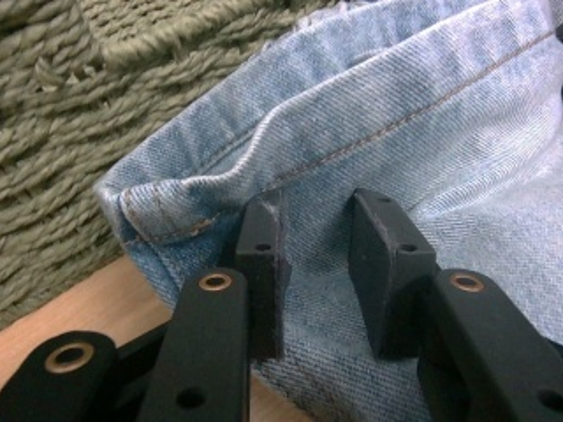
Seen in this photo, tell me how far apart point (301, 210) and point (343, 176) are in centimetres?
1.4

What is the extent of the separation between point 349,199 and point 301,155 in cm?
1.9

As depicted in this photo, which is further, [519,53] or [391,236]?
[519,53]

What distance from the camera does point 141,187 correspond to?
8.9cm

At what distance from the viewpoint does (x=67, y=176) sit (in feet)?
0.356

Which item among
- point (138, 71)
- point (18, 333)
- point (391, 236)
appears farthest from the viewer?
point (18, 333)

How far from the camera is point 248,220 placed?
0.087 metres

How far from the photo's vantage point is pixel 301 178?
9.6 centimetres

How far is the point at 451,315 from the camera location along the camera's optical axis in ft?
0.207

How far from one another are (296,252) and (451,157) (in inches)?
2.05

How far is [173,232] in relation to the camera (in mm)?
91

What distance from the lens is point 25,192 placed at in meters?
0.103

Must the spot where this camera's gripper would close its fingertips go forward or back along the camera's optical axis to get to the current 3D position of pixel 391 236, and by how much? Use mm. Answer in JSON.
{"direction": "back", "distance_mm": 34}

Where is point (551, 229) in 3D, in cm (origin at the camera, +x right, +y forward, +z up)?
(7.0, 9.8, -0.5)

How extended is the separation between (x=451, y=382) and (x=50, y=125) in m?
0.108

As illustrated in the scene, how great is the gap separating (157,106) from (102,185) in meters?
0.029

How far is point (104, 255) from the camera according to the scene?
0.135m

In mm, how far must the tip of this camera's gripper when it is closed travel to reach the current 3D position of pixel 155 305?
62

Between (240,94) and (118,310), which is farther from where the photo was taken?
(118,310)

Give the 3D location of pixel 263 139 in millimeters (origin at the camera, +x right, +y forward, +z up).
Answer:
(-4, 90, 17)

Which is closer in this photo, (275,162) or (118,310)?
(275,162)

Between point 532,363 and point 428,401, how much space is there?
2.5 cm

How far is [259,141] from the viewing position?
90 mm

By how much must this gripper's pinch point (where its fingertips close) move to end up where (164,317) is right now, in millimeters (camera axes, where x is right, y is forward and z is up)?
(-50, 17, -29)

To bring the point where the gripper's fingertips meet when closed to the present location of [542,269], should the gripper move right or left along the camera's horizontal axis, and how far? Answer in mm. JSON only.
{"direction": "right", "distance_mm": 52}

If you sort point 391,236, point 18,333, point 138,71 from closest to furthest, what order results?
1. point 391,236
2. point 138,71
3. point 18,333

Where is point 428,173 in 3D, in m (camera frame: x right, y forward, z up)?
(0.042, 0.108, 0.011)
